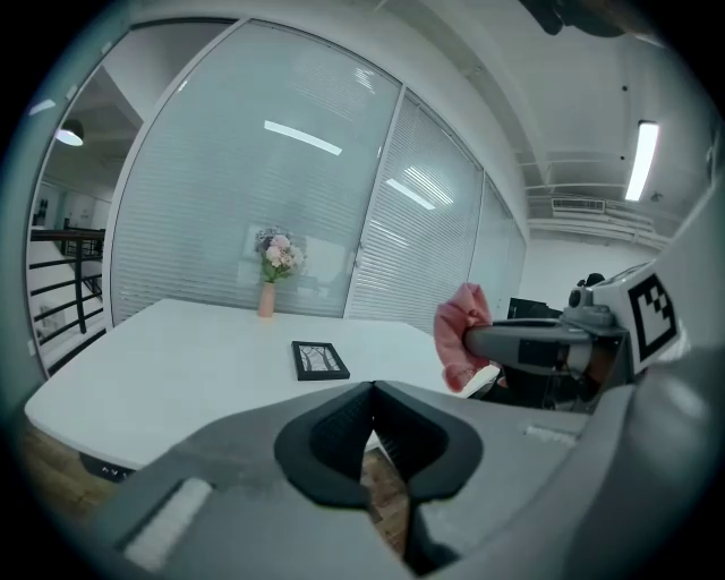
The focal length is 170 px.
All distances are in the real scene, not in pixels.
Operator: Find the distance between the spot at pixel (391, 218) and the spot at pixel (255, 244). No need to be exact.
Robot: Best guess: 653 millimeters.
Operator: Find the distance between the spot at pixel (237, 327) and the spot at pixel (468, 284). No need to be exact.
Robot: Best guess: 555 millimeters.
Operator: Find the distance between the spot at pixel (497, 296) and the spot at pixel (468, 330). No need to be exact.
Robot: Best guess: 2313 millimeters.
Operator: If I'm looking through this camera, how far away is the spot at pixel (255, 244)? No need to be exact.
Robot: Maybe 579 millimeters.
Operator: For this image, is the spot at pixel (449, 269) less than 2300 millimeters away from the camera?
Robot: yes
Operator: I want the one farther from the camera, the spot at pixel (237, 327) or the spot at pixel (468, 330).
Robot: That's the spot at pixel (237, 327).
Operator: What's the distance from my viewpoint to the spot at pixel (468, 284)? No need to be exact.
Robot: It's about 146 millimeters away.
